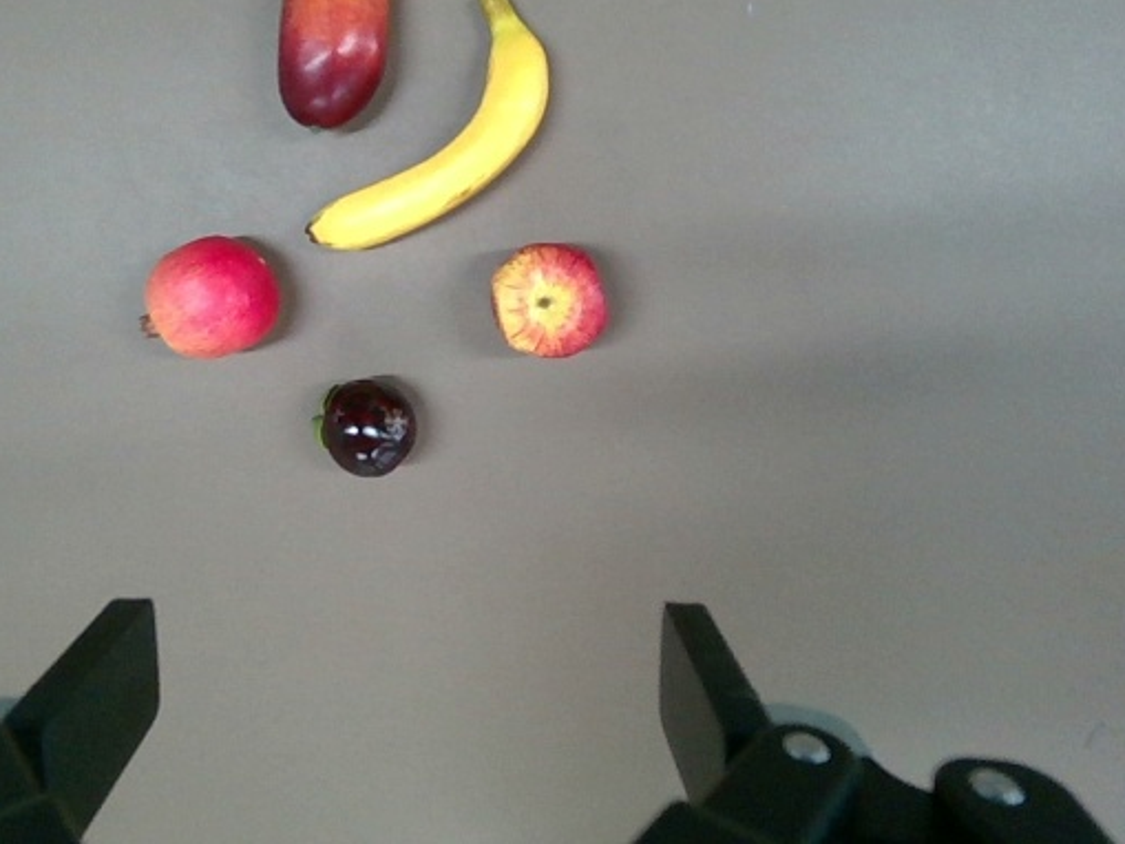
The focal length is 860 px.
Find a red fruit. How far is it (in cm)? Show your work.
Location: (215, 292)
Edges: (144, 298), (281, 298)
Size in the image = 281 - 144 = 137 px
True size ≈ 8.1 cm
Depth = focal length * true size / size in the image = 860 * 8.1 / 137 = 50.8 cm
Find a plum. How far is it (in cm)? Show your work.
Location: (370, 425)
Edges: (319, 427), (416, 427)
Size in the image = 416 - 319 = 97 px
True size ≈ 6.0 cm
Depth = focal length * true size / size in the image = 860 * 6.0 / 97 = 53.2 cm
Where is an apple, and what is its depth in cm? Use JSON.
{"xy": [549, 303], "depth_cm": 49.4}
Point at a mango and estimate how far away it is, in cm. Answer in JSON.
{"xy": [334, 25], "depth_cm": 49.3}
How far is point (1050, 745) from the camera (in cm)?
56.6
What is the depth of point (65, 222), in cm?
57.6
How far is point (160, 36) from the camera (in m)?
0.556
